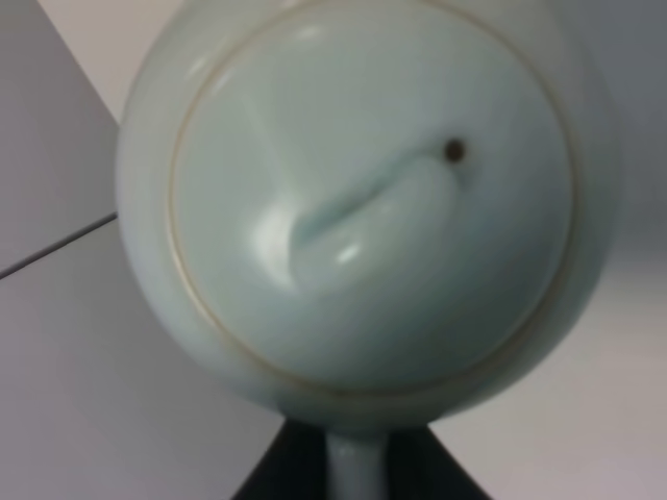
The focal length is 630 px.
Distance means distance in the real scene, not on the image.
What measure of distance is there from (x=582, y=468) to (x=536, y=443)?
0.67 inches

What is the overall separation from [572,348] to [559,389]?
0.064 feet

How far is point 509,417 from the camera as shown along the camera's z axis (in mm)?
234

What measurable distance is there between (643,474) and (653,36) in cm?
13.9

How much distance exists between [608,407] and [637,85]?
105mm

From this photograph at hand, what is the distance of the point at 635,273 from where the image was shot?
171 millimetres

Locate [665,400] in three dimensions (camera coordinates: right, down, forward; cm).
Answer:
(9.6, 4.5, 18.5)

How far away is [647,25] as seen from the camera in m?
0.138

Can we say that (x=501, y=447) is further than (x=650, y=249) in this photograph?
Yes

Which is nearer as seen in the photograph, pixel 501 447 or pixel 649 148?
pixel 649 148

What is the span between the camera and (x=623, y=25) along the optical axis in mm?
142

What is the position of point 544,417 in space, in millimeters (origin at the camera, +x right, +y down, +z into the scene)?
(74, 59, 222)

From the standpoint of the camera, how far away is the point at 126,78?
0.988 feet

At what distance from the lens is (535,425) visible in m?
0.227

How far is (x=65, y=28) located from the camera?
1.038 ft

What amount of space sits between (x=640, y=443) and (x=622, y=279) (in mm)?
60

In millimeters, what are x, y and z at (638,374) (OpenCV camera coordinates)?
(89, 37, 187)

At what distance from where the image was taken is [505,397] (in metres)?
0.229

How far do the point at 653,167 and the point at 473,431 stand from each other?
0.447 ft

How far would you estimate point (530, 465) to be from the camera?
0.782 ft
